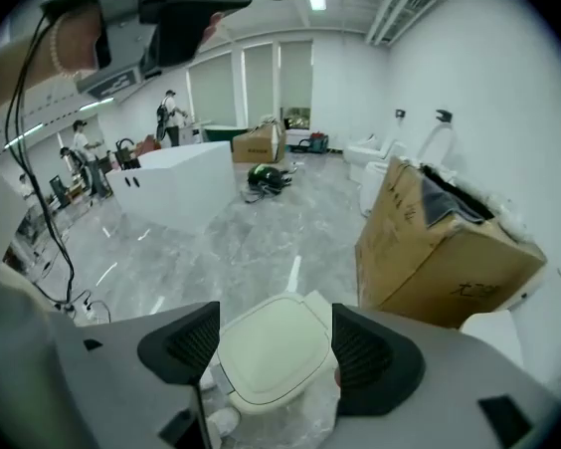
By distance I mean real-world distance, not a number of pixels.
The straight-line distance between the spot at (248, 342) and the spot at (348, 205) is 1.50 m.
The spot at (255, 120) appears at a camera distance of 3.40 m.
The distance between the lens and the spot at (268, 174) is 1.60 m.
Between the spot at (248, 342) and the spot at (348, 205), the one more in the foreground is the spot at (248, 342).
